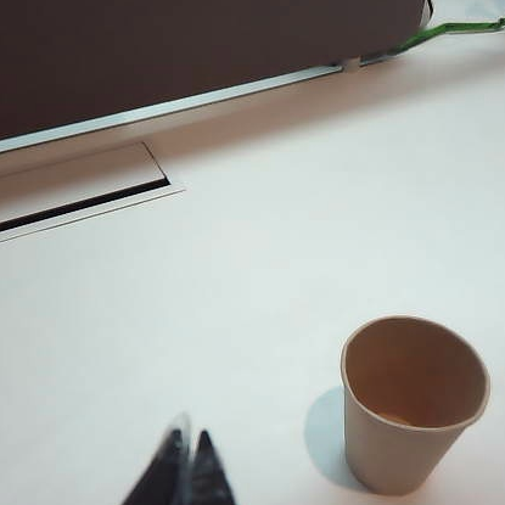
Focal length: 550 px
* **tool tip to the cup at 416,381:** 0.278 metres
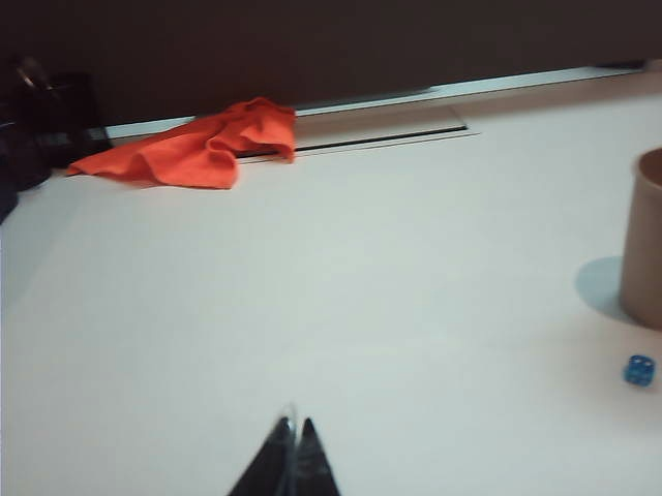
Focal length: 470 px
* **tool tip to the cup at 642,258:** 0.254 metres
